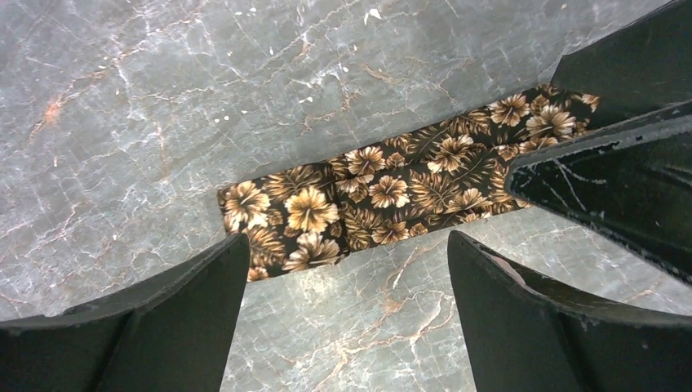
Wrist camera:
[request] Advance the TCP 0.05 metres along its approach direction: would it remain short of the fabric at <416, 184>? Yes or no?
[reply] Yes.
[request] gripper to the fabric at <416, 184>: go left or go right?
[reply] From the hand's current position, the fabric at <416, 184> is to the right.
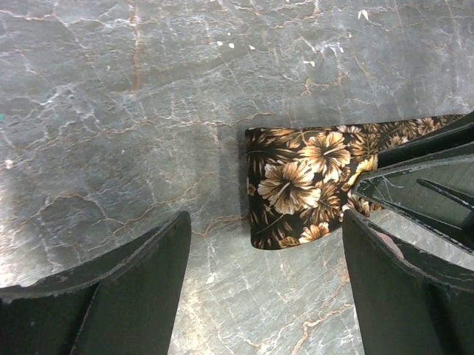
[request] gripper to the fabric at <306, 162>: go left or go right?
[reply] From the hand's current position, the fabric at <306, 162> is to the right.
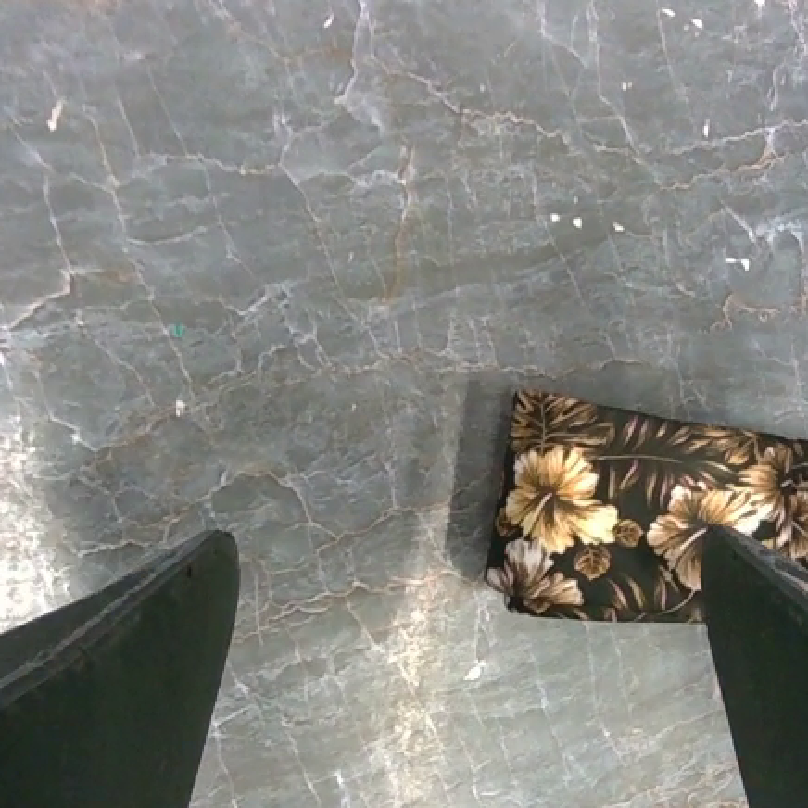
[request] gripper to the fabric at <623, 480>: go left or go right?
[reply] From the hand's current position, the fabric at <623, 480> is to the right.
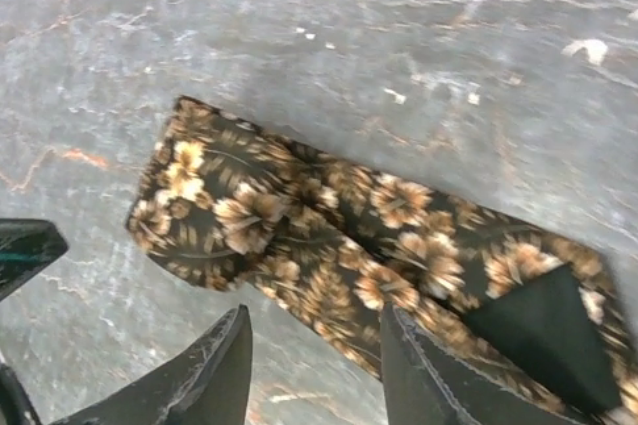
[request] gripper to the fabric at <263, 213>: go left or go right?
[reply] From the hand's current position, the fabric at <263, 213> is to the left.
